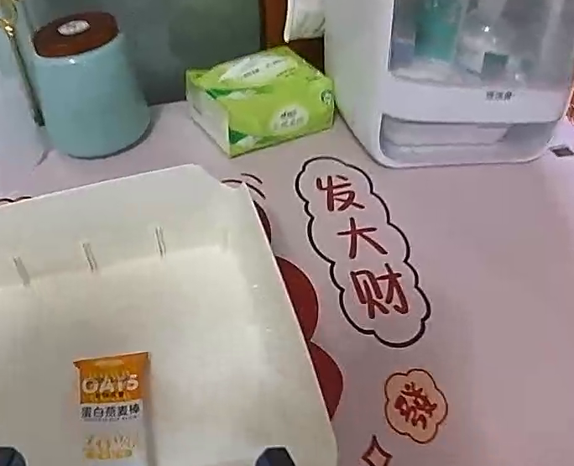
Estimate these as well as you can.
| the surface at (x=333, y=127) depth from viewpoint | 0.566 m |
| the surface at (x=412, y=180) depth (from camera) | 0.514 m |
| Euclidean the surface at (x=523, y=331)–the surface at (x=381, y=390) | 0.147 m |
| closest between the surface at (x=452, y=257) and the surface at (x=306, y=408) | the surface at (x=306, y=408) |
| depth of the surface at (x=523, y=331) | 0.399 m |
